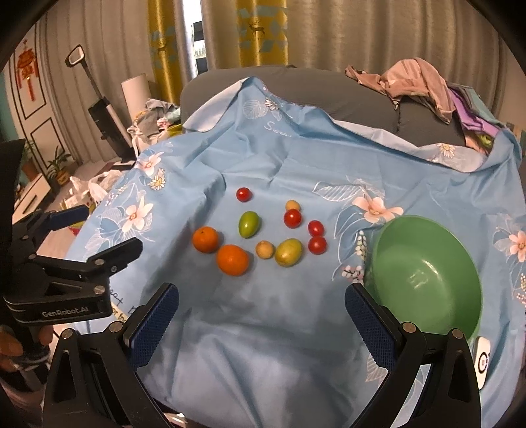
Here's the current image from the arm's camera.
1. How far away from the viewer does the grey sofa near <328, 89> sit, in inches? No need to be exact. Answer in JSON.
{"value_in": 19}
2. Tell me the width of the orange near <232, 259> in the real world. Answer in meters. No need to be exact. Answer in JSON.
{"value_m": 0.05}
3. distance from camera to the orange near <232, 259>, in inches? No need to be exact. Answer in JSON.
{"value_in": 11}
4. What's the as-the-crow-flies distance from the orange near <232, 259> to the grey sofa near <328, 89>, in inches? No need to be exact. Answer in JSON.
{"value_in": 23}
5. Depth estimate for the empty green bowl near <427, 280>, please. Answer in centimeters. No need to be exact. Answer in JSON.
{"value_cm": 25}
